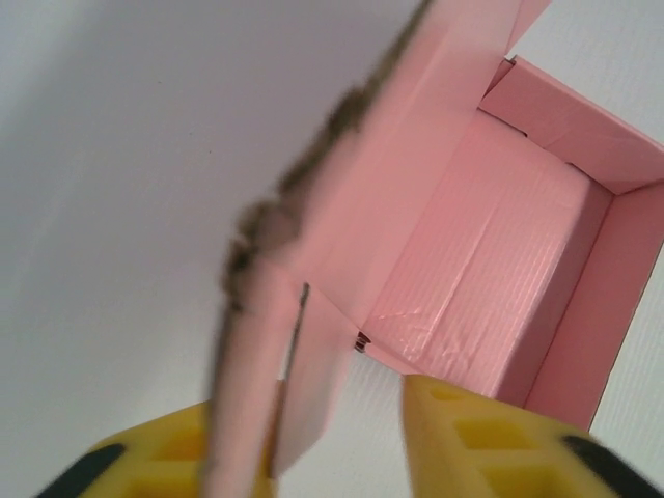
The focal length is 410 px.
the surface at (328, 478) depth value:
8.2 inches
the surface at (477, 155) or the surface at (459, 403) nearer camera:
the surface at (459, 403)
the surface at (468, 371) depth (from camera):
8.5 inches
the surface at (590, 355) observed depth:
7.7 inches
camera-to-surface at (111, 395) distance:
7.8 inches
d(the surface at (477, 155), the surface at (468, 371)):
4.6 inches
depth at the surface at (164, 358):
8.0 inches
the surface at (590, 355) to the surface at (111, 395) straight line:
9.3 inches
